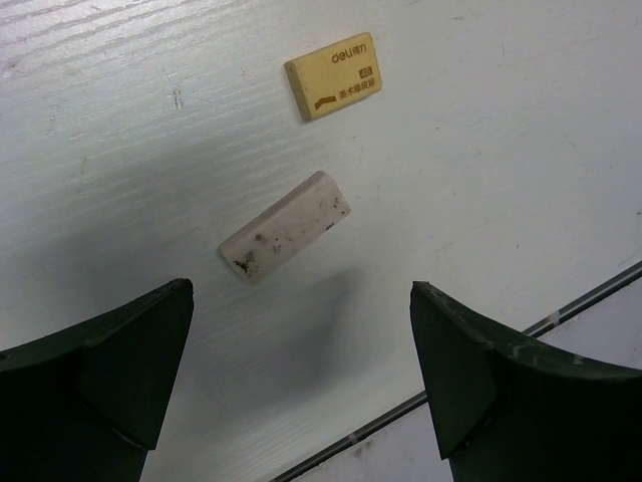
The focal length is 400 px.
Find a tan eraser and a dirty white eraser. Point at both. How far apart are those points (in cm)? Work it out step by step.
Tan eraser: pixel (333, 89), depth ~ 14.7 cm
Dirty white eraser: pixel (285, 225), depth ~ 16.0 cm
Difference in the image plane ~ 5.4 cm
Depth difference = 16.0 - 14.7 = 1.3 cm
Total distance = sqrt(difference in the image plane**2 + depth difference**2) = sqrt(5.4**2 + 1.3**2) = 5.6 cm
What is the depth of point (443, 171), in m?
0.193
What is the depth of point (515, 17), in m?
0.179
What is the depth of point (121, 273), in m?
0.153
